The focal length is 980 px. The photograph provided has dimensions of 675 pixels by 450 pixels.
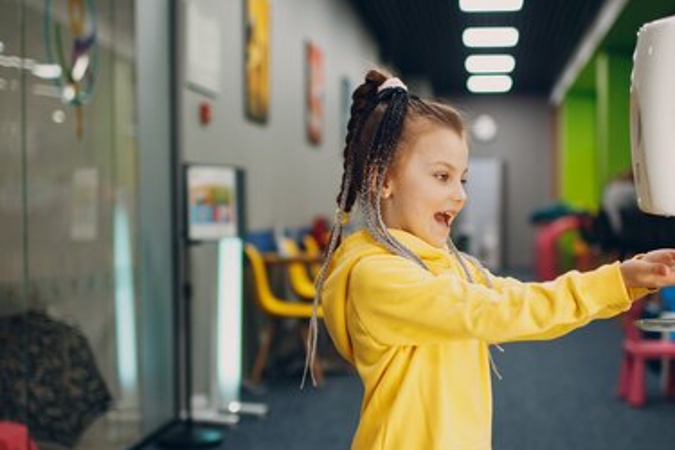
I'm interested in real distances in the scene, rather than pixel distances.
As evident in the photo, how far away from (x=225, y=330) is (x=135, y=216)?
698mm

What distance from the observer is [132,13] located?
4265 millimetres

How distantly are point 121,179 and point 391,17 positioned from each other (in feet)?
18.9

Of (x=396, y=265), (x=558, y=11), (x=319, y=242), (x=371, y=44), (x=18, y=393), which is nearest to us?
(x=396, y=265)

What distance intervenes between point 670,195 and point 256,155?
506 centimetres

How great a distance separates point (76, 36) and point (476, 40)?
5499 mm

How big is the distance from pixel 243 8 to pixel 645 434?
3.32 m

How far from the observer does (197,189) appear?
4.38 meters

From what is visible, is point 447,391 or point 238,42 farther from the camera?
point 238,42

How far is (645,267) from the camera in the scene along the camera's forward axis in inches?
49.1

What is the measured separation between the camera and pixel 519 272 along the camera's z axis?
1496 cm

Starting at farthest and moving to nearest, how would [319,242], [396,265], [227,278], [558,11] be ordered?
1. [558,11]
2. [319,242]
3. [227,278]
4. [396,265]

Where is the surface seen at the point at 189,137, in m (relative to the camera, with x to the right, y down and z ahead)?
(-0.71, -0.42, 4.82)

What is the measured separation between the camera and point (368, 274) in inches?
55.1

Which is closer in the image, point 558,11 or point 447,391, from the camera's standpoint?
point 447,391

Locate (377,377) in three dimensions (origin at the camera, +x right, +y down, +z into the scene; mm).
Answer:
(59, 228, 1456)

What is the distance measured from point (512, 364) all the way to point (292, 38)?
2.85 meters

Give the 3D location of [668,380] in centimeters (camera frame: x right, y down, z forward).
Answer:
(180, 84, 518)

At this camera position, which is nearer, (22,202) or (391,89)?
(391,89)

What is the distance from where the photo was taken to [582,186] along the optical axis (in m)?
14.3

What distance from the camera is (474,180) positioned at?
16030mm

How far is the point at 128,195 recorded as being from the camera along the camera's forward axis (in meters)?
4.22

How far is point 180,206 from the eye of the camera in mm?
4569
